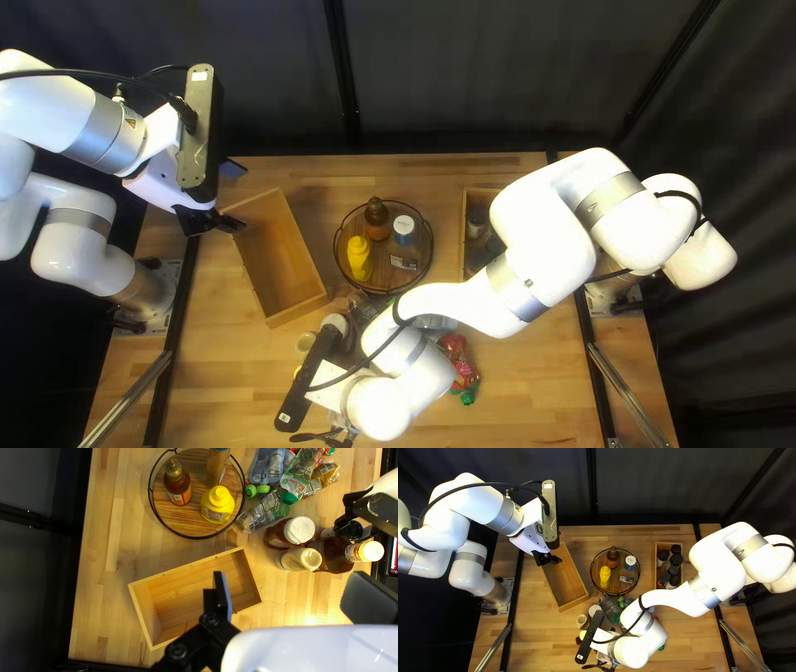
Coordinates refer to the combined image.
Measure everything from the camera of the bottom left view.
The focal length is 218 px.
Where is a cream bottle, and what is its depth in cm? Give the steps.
Position in the image: (299, 560)
Opposite edges: (298, 547), (298, 571)
Apparent span = 571 - 547 = 24 px
Real span ≈ 5.3 cm
Depth = focal length × real span / apparent span = 218 × 5.3 / 24 = 48.1 cm
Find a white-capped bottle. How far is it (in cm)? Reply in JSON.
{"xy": [299, 529], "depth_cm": 42.2}
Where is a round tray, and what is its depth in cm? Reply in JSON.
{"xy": [192, 524], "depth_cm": 55.2}
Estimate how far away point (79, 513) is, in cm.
80.8
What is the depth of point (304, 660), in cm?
6.9
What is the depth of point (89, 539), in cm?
58.1
